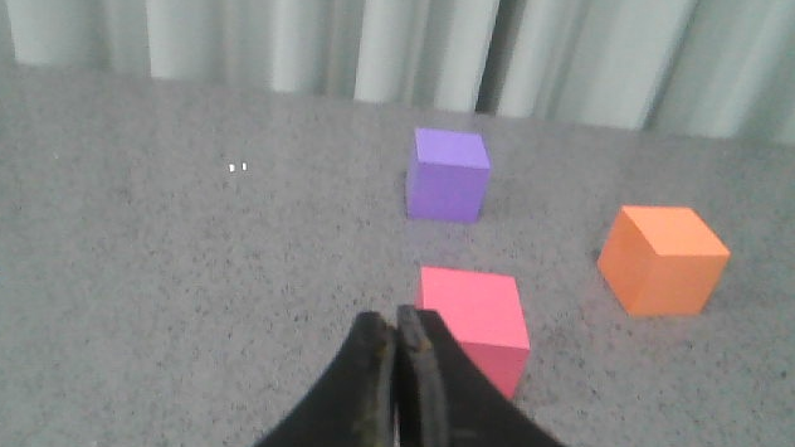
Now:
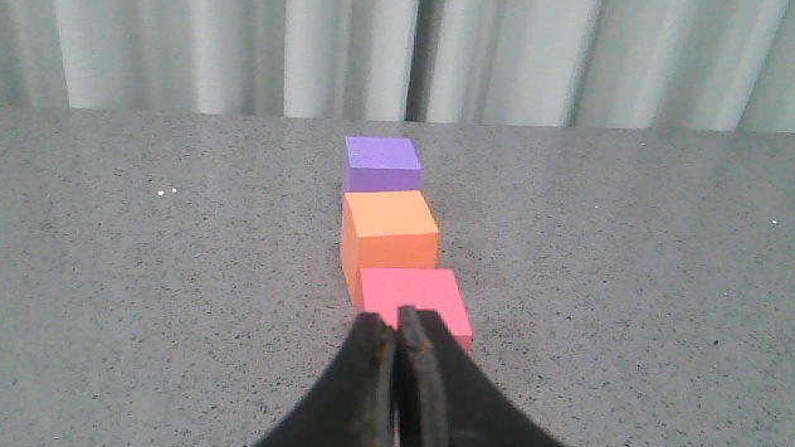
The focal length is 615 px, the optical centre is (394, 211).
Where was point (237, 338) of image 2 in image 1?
[295, 319]
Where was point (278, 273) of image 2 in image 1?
[338, 259]
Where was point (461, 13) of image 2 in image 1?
[543, 5]
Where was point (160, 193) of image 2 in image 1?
[231, 167]
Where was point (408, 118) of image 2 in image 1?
[479, 110]
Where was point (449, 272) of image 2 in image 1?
[510, 277]
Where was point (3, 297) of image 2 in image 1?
[81, 258]
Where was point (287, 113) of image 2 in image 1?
[358, 97]
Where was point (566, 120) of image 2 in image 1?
[644, 123]
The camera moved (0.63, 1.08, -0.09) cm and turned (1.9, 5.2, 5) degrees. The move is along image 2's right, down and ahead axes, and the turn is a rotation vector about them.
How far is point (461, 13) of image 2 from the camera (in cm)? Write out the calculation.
Same point in image 1: (543, 5)
Lens distortion: small
With the camera's turn undone = (543, 5) rotated by (-1.9, -5.2, -5) degrees = (467, 21)
Disparity in y = 21 - 13 = 8 px, too small to triangulate
Depth ≈ 69.4 cm
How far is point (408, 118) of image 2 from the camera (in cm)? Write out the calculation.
Same point in image 1: (479, 110)
Lens distortion: small
With the camera's turn undone = (479, 110) rotated by (-1.9, -5.2, -5) degrees = (414, 127)
Disparity in y = 127 - 118 = 9 px, too small to triangulate
Depth ≈ 77.5 cm
